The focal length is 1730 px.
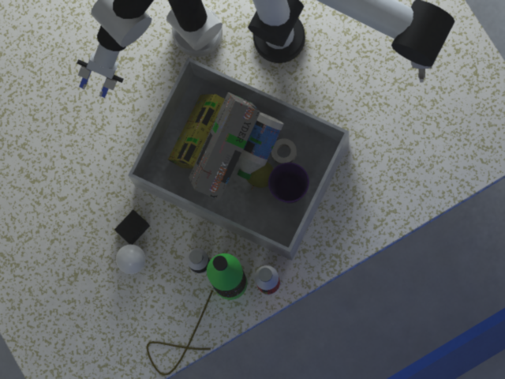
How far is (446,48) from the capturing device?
156.29 inches

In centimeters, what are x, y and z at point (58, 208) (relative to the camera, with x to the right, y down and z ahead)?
(-44.3, 4.2, 395.2)

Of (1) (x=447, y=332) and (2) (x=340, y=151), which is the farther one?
(1) (x=447, y=332)

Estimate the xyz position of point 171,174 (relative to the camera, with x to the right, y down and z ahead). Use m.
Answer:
(-0.185, -0.033, 3.948)

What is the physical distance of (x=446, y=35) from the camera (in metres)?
3.392

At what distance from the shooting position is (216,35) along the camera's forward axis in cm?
397.3

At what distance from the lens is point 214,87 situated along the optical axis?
3.982 meters

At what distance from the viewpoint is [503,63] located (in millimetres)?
3954

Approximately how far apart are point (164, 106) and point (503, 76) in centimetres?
77.8

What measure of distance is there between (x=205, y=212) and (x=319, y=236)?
0.276m

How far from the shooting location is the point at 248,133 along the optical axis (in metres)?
3.703

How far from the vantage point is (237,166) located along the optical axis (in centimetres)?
394.3

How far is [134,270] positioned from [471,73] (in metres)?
0.892

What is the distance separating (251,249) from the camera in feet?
12.815

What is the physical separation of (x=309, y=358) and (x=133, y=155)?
2.710 ft

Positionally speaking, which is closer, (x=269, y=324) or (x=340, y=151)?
(x=340, y=151)

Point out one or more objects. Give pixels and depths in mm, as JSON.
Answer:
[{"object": "ball", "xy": [130, 259], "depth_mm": 3851}, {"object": "box", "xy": [132, 227], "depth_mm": 3890}]
